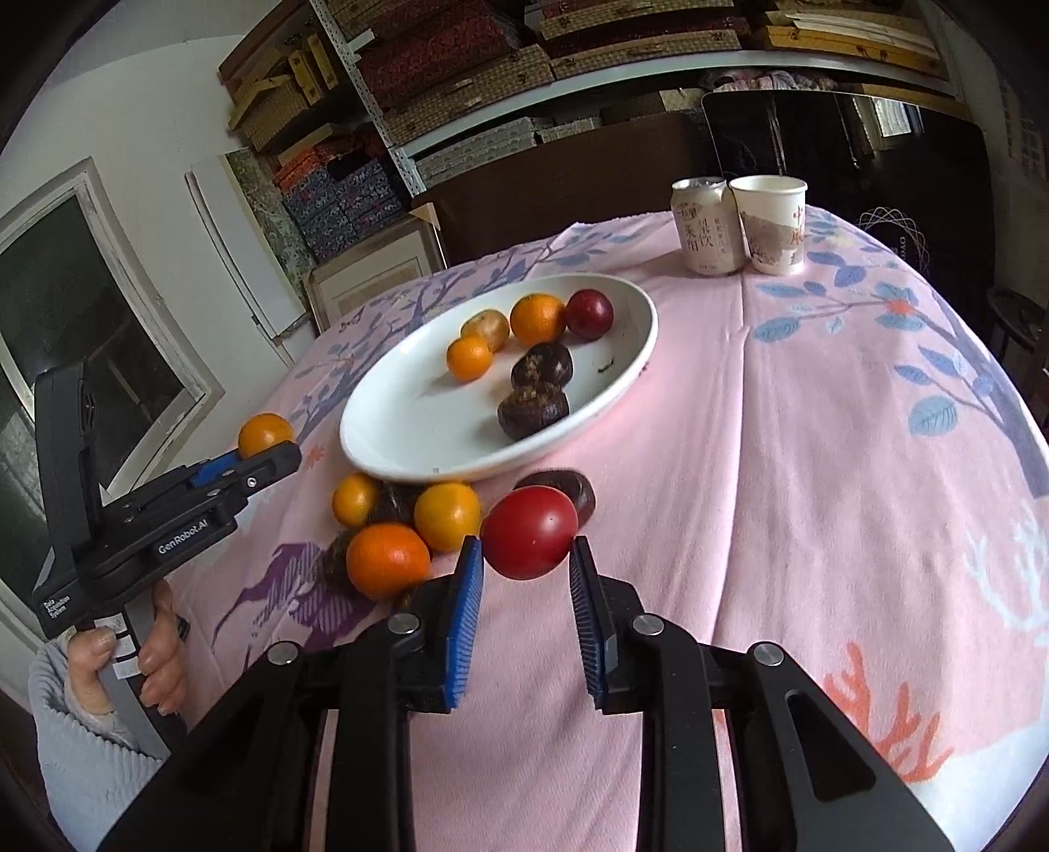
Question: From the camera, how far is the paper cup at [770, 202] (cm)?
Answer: ~24.2 cm.

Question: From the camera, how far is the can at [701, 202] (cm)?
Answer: ~28.4 cm.

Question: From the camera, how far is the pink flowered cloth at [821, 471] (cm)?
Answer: ~15.8 cm.

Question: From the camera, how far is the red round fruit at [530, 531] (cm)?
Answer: ~11.6 cm.

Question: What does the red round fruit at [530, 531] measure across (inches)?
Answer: ~1.2 in.

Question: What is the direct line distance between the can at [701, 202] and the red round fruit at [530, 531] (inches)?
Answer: ~13.0 in.

